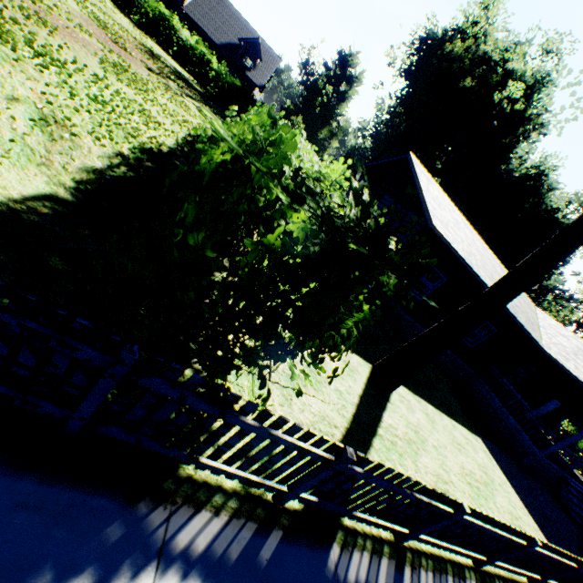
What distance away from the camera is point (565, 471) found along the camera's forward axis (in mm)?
13992

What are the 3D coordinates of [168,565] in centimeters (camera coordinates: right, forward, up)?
(-104, 246, -231)

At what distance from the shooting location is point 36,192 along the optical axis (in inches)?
177

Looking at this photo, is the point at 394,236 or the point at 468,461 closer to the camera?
the point at 468,461

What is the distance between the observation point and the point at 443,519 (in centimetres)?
429

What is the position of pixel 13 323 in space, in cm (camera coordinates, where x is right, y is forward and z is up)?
(-192, 201, -22)

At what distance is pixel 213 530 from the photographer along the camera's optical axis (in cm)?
288

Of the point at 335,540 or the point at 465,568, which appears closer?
the point at 335,540

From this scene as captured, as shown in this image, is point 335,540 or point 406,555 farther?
point 406,555

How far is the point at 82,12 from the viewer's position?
12336mm

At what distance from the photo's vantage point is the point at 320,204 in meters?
1.96

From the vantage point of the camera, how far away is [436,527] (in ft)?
14.4

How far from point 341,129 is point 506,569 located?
8567 cm

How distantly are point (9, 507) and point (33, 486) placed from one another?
0.54ft

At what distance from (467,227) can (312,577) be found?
18225mm

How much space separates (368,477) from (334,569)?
45.1 inches

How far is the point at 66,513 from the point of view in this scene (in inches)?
89.0

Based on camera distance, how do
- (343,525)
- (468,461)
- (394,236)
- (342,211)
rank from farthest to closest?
(394,236)
(468,461)
(343,525)
(342,211)

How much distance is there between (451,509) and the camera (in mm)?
4266

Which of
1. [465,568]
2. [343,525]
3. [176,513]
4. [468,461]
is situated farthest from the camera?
[468,461]

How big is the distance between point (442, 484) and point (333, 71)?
75.2 metres

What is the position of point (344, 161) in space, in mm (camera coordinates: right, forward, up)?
(5730, 31344, 13958)

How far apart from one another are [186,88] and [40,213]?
1712 cm
